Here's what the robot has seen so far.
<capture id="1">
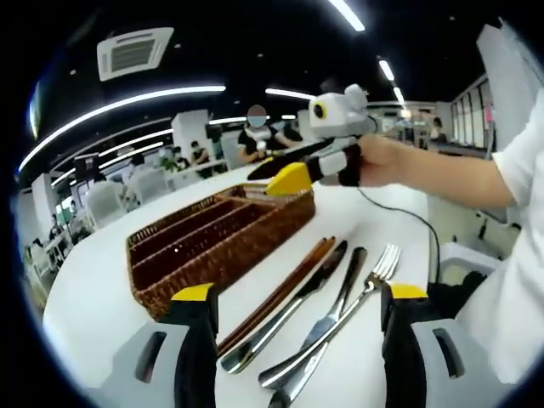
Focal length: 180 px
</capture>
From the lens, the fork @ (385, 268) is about 0.18 m away.
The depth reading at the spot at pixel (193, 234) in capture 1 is 0.24 m.
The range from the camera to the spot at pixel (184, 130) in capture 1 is 3.17 m.
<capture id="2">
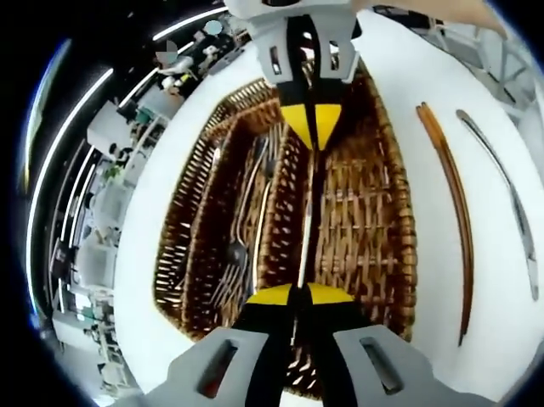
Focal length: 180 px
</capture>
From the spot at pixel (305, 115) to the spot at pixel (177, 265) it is 0.22 m.
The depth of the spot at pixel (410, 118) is 0.14 m.
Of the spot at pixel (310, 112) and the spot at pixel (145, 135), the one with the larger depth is the spot at pixel (145, 135).
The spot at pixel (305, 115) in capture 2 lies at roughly 0.13 m from the camera.
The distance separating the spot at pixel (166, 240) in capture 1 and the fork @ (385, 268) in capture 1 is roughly 0.35 m.
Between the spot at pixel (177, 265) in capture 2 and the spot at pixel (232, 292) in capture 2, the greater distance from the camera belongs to the spot at pixel (177, 265) in capture 2.
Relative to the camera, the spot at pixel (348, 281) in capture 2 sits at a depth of 0.12 m.
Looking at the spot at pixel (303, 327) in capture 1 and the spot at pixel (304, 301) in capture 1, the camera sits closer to the spot at pixel (303, 327) in capture 1.
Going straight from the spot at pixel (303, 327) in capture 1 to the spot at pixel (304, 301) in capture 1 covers 0.03 m.
